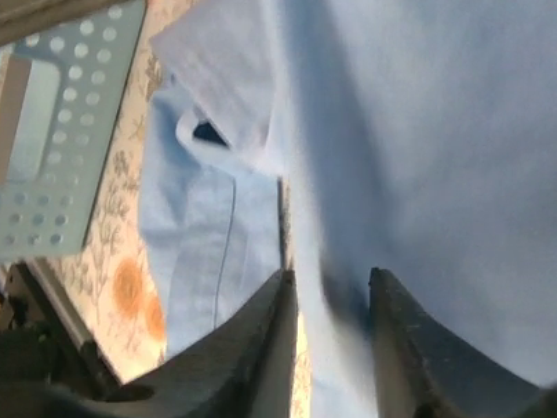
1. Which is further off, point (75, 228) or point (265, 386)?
point (75, 228)
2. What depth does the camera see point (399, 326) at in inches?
4.0
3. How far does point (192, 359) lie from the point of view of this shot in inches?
3.5
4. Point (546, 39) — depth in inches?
6.8
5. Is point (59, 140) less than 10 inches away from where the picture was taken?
no
